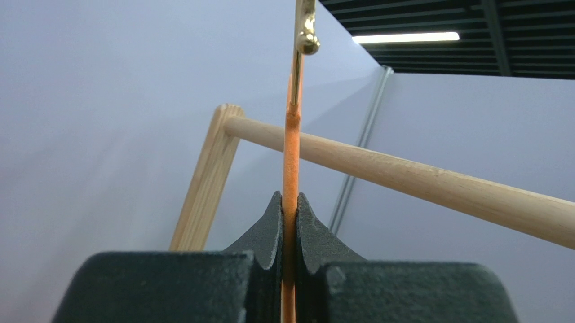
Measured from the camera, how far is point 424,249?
2.664 ft

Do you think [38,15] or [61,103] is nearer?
[38,15]

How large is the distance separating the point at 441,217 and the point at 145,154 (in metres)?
0.751

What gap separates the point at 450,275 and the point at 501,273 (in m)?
0.860

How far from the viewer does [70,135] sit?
1.362 ft

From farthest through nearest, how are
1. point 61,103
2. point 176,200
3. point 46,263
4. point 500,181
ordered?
point 500,181, point 176,200, point 46,263, point 61,103

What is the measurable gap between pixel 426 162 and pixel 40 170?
33.89 inches

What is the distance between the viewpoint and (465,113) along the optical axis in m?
0.798

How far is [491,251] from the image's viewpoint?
0.717 meters

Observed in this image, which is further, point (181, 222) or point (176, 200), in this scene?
point (176, 200)

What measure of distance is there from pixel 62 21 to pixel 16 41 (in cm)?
5.6

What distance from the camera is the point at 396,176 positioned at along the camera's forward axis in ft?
0.670

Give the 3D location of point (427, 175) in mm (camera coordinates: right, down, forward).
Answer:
(90, 7, 193)

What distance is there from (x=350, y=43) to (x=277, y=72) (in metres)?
0.269

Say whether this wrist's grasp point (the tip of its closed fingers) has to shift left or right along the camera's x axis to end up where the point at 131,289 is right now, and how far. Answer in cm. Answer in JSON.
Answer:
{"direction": "left", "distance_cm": 1.7}

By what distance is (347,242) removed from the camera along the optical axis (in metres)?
0.956

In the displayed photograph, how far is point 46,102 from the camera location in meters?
0.387

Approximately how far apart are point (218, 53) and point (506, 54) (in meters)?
1.349

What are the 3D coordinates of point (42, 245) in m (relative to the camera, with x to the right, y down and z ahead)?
(-0.371, 0.121, 0.429)

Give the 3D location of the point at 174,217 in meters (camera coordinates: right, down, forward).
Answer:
(-0.228, 0.104, 0.564)

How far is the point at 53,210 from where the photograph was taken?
428 millimetres

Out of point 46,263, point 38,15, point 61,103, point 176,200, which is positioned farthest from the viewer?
point 176,200

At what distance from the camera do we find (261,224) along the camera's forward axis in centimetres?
10.3

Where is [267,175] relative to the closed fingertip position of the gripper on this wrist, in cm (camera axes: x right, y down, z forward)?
(-5.9, 0.9, 56.2)

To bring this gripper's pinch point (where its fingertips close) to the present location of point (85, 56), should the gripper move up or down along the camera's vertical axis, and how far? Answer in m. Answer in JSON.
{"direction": "up", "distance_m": 0.169}

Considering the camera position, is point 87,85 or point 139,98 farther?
point 139,98

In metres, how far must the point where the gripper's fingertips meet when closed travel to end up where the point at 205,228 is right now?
0.303
